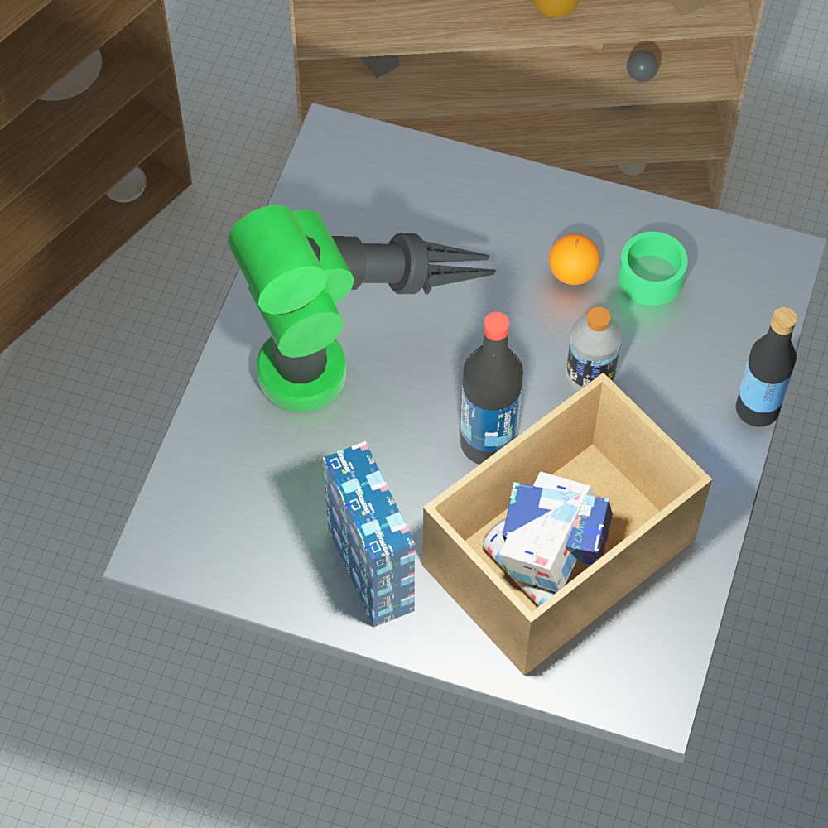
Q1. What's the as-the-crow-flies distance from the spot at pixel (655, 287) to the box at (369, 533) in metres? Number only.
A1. 0.62

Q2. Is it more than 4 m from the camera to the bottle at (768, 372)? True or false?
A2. False

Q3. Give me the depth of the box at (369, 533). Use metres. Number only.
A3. 2.47

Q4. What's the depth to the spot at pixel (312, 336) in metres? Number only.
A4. 2.64

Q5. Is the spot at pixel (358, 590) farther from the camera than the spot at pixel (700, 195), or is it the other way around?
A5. spot at pixel (700, 195)

